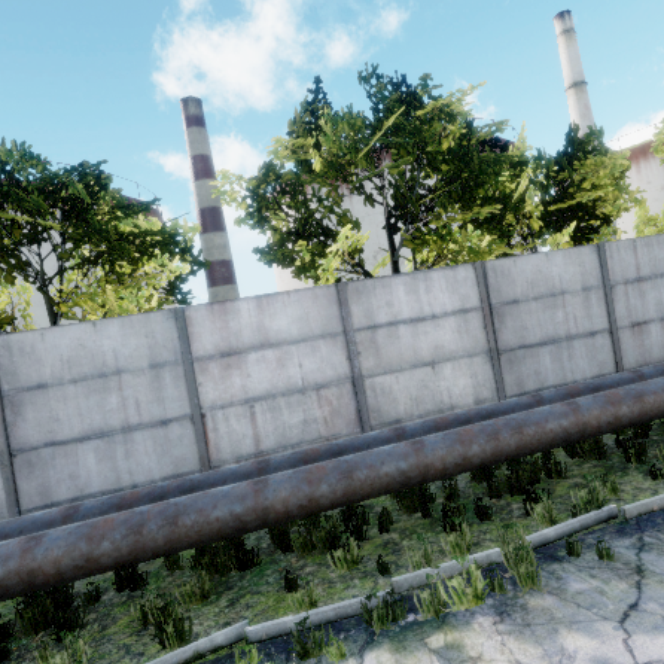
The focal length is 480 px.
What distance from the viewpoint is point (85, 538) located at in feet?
17.3

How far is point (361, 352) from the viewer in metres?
9.01

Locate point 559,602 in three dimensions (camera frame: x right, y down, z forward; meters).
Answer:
(2.15, 2.55, 4.51)

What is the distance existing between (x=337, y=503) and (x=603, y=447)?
4894 millimetres

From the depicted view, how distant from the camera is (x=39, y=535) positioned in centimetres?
533

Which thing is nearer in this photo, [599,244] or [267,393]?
[267,393]

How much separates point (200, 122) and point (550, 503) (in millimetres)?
72181

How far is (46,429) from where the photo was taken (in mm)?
7920

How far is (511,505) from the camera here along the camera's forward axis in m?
6.76

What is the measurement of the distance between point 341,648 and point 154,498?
3.16 metres

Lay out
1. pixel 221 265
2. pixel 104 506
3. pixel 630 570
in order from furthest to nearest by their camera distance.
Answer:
pixel 221 265 → pixel 104 506 → pixel 630 570

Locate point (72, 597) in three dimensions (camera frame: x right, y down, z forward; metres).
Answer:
(-3.25, 3.32, 6.26)

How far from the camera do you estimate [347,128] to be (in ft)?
33.4

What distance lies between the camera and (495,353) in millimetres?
9522

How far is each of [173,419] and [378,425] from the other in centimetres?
367

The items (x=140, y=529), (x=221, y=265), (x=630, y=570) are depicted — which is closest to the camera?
(x=630, y=570)

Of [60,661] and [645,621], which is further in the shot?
[60,661]

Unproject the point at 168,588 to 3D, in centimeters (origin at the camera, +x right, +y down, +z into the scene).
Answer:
(-208, 328, 634)

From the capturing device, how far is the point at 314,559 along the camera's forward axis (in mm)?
6345

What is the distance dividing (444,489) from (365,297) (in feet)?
12.2

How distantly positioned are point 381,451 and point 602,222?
11.4 meters

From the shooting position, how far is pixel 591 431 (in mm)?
6525

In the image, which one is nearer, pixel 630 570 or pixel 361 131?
pixel 630 570
